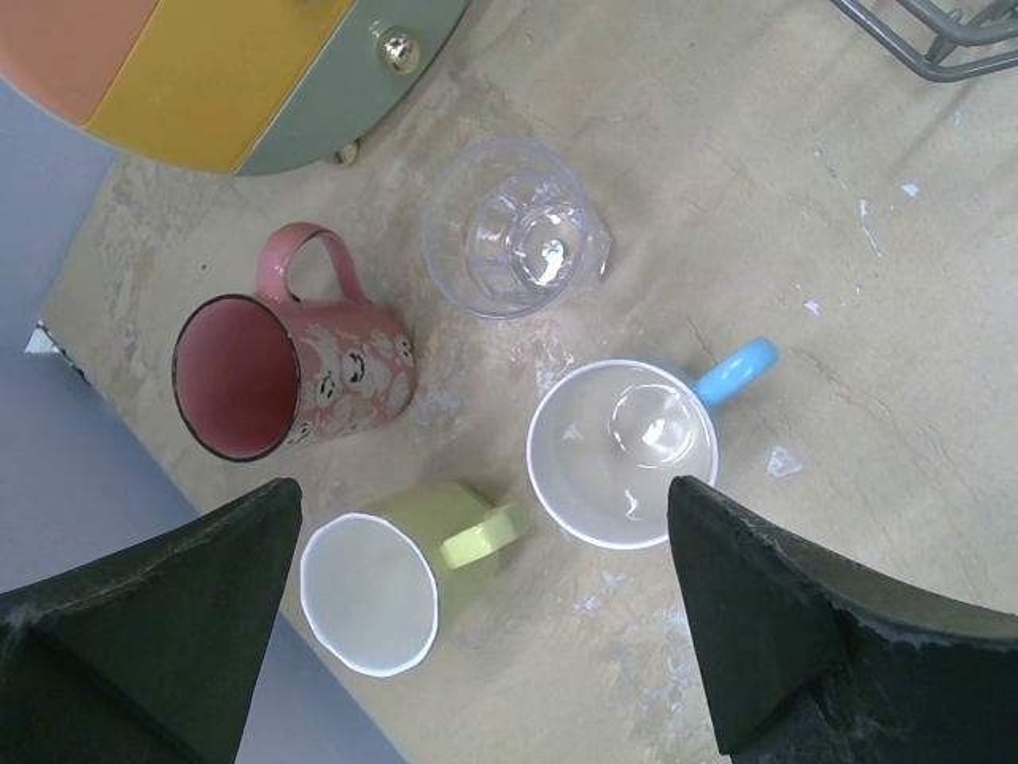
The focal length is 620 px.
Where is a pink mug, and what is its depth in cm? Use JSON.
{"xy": [277, 373], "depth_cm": 39.8}
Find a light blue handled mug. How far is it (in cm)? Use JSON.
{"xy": [624, 425], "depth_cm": 36.8}
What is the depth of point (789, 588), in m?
0.085
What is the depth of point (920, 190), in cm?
30.4
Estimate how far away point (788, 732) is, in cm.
8.6
